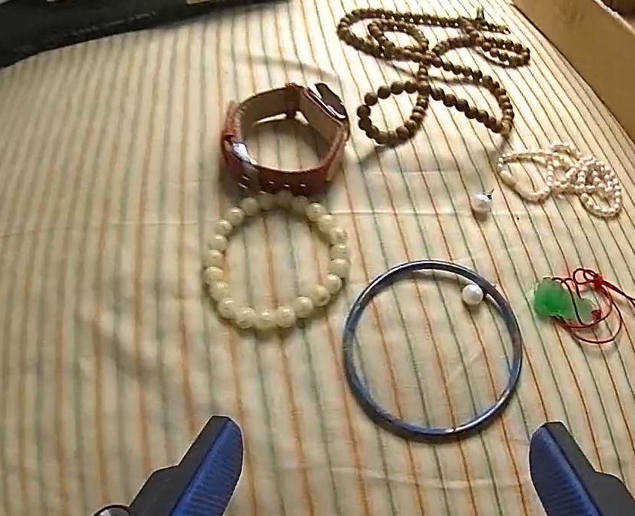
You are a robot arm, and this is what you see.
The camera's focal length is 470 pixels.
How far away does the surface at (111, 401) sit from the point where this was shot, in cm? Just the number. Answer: 15.8
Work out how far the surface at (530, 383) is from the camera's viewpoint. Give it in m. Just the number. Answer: 0.163
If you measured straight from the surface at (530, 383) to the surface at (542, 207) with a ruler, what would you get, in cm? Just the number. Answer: 9.0
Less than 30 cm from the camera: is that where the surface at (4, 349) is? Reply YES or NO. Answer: YES
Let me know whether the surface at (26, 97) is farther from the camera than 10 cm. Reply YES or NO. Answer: YES
